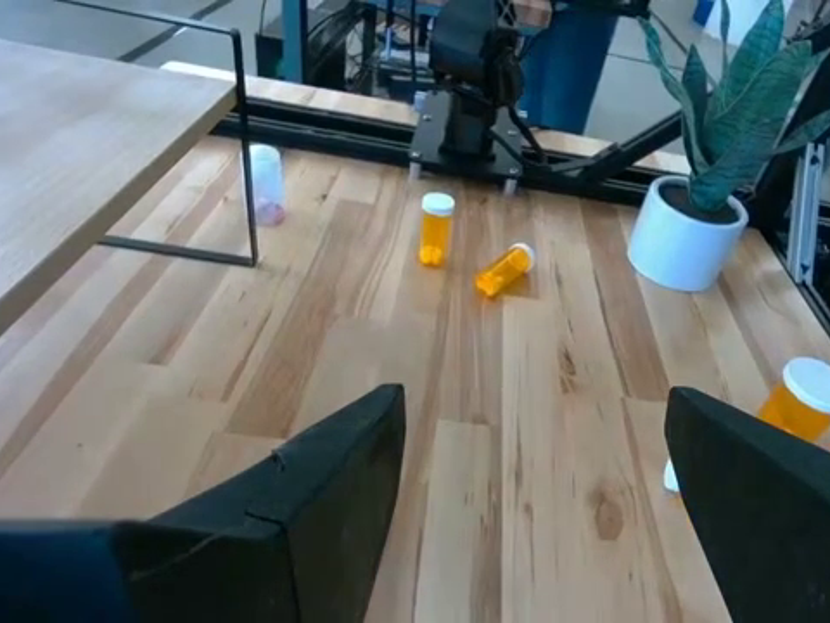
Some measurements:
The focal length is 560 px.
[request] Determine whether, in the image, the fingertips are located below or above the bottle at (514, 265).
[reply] below
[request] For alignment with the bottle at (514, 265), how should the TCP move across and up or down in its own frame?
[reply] 0.2 in right / 2.9 in down
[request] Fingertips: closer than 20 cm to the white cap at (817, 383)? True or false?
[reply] false
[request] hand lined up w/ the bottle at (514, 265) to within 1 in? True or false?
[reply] false
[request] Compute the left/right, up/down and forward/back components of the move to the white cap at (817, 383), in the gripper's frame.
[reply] 8.1 in right / 4.5 in down / 9.5 in forward
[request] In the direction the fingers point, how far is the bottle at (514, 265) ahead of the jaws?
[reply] 15.3 in
